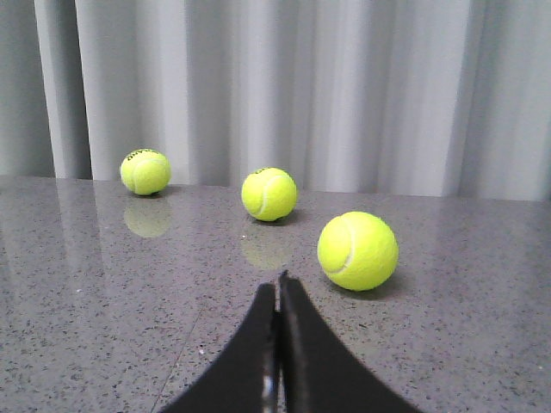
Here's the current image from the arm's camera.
From the viewpoint of this photo, the spot at (x=320, y=17) is 628 mm away.
Between the spot at (x=165, y=200) and the spot at (x=504, y=372), the nearer to the camera turns out to be the spot at (x=504, y=372).
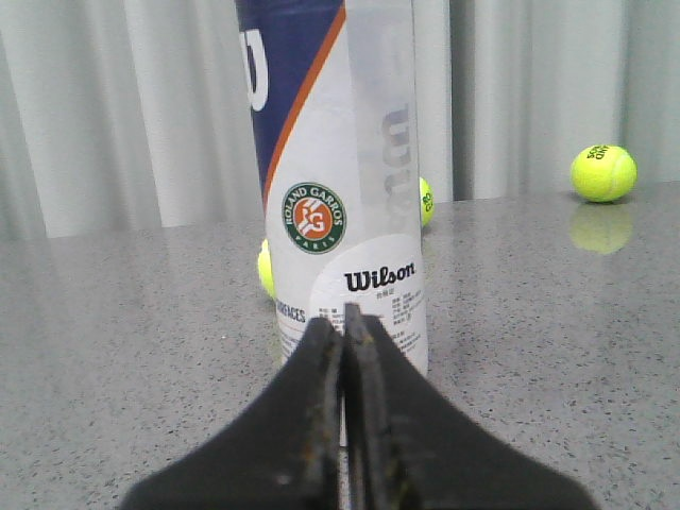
From the viewpoint of this photo, the spot at (x=624, y=197) is 616 mm away.
Between the spot at (x=282, y=420) and the spot at (x=91, y=133), the nearer to the camera turns out to be the spot at (x=282, y=420).
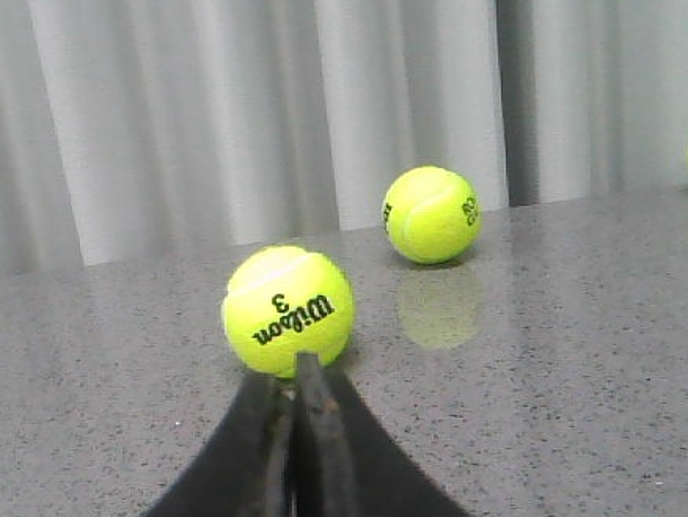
From the viewpoint of this photo, the spot at (x=552, y=159) is 677 mm away.
Between the spot at (x=310, y=216) and the spot at (x=662, y=363), the nearer to the camera turns out to be the spot at (x=662, y=363).
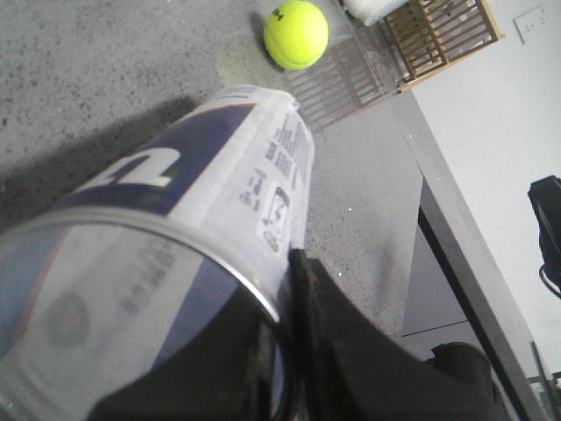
From the viewpoint of this photo, the spot at (x=260, y=274) is 99 mm away.
Between the spot at (x=373, y=225) and the spot at (x=199, y=42), the nearer to the camera turns out to be the spot at (x=199, y=42).
